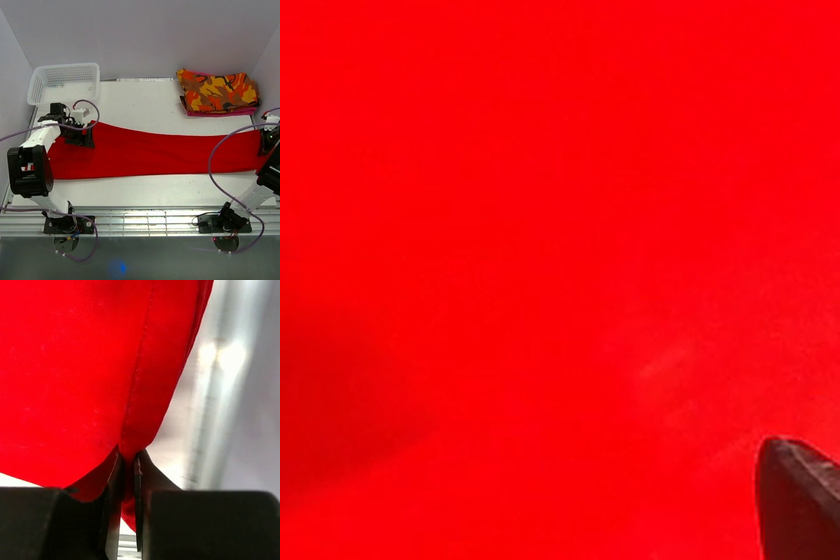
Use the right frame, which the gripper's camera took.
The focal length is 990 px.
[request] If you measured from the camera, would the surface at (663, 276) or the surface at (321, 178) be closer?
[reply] The surface at (321, 178) is closer to the camera.
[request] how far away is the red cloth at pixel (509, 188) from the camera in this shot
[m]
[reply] About 0.183 m from the camera.
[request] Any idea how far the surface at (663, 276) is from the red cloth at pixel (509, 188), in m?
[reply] Roughly 0.039 m in a straight line.
